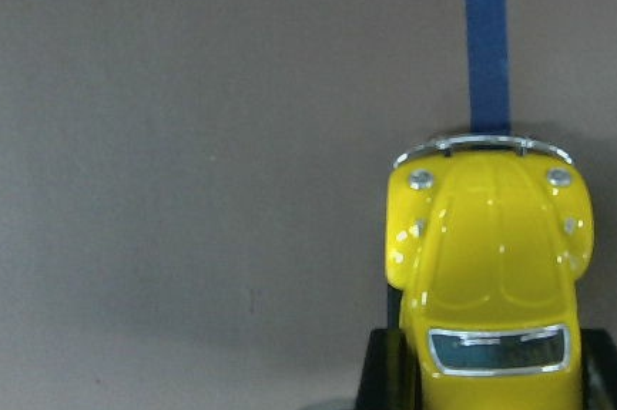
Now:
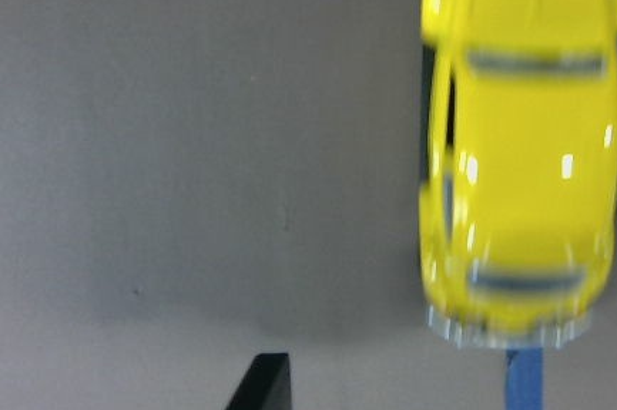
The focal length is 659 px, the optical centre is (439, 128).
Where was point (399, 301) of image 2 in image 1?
hidden
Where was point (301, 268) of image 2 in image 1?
[259, 331]
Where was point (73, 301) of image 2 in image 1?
[17, 374]
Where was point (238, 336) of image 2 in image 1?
[195, 405]
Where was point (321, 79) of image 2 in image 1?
[273, 132]
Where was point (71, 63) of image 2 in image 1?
[6, 124]
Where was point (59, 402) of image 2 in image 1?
out of view
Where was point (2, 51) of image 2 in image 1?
out of view
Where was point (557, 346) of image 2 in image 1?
hidden
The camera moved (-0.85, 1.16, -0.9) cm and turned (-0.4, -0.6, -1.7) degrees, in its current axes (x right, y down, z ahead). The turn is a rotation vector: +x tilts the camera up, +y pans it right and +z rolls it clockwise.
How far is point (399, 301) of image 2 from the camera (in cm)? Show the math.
Match in image 1: hidden, so can't triangulate
Depth ≈ 18.1 cm
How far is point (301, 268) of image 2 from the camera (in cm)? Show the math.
Match in image 1: (259, 331)
Lens distortion: small
Without the rotation = (259, 331) rotated by (0.4, 0.6, 1.7) degrees = (261, 320)
Shift in y = 320 − 268 = 52 px
Pixels from centre = 320 − 128 = 192 px
Depth = (focal length × move down − pixels from centre × move ahead) ÷ shift = (659 × 1.16 − 192 × (-0.9)) ÷ 52 = (764.44 − (-172.8)) ÷ 52 = 937.24 ÷ 52 = 18.0 cm
